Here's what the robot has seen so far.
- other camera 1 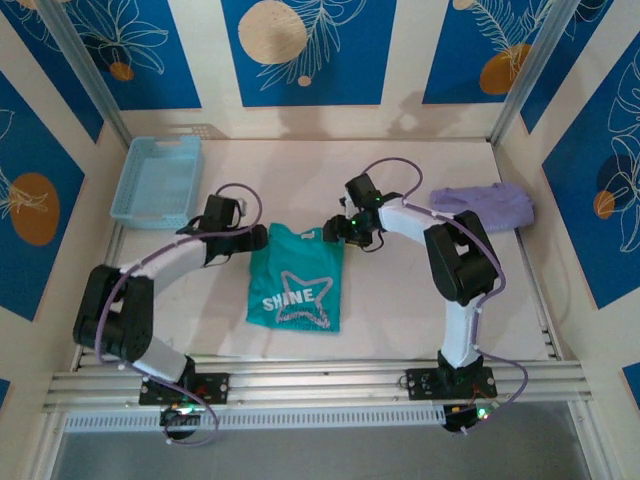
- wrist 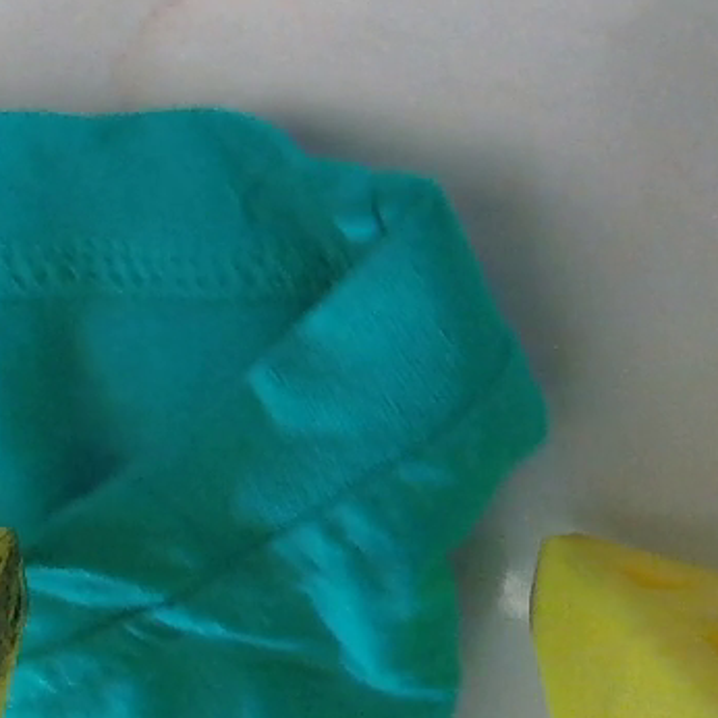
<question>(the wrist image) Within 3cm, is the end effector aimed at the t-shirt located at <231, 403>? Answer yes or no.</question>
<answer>yes</answer>
